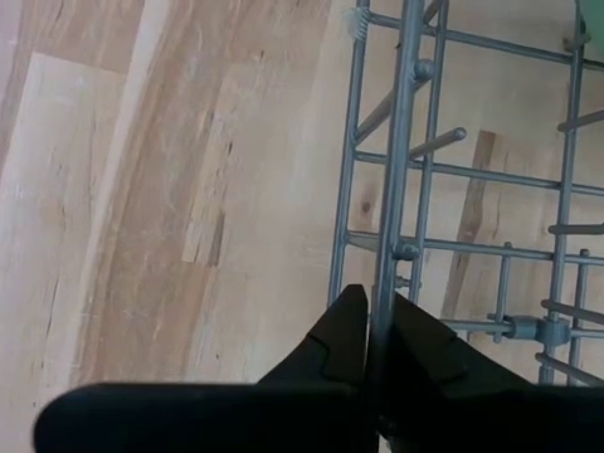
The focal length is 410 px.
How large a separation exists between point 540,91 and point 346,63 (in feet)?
0.34

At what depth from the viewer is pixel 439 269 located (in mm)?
205

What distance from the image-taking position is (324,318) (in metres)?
0.08

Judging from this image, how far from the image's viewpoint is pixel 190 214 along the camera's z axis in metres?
0.20

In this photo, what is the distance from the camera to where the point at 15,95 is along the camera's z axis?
0.649 feet

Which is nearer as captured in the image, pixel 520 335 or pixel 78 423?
pixel 78 423

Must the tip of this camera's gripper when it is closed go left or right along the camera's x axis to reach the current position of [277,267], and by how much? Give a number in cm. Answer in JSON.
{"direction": "left", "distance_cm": 3.0}

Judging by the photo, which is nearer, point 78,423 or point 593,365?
point 78,423

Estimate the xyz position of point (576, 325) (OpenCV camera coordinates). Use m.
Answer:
(0.148, 0.053, 0.206)

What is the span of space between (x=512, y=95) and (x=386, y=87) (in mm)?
68

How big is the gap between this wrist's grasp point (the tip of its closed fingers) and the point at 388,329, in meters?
0.03

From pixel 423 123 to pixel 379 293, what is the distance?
0.15m

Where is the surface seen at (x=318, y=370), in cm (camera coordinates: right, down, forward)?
(0.3, 2.2, 6.1)

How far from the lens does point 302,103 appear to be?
0.20 m

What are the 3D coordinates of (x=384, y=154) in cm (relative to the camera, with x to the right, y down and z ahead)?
(4.2, -3.7, 20.4)

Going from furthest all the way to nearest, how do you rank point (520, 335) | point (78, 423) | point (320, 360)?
point (520, 335) > point (320, 360) > point (78, 423)

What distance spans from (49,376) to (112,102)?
0.13 meters

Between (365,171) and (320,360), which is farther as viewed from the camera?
(365,171)

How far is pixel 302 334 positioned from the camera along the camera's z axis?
0.666 ft

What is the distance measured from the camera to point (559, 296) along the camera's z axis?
20.2cm

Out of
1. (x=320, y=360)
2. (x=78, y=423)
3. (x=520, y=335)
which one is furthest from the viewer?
(x=520, y=335)

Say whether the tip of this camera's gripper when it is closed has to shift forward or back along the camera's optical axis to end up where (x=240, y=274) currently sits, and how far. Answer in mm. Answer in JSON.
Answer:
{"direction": "forward", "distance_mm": 94}

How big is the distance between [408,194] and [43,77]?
0.18 m

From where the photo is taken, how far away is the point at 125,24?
200 mm

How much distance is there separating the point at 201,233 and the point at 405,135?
0.461 ft

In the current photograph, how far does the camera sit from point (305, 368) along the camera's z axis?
0.06 meters

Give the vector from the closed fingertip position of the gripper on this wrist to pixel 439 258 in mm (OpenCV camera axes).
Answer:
(53, -3, 97)
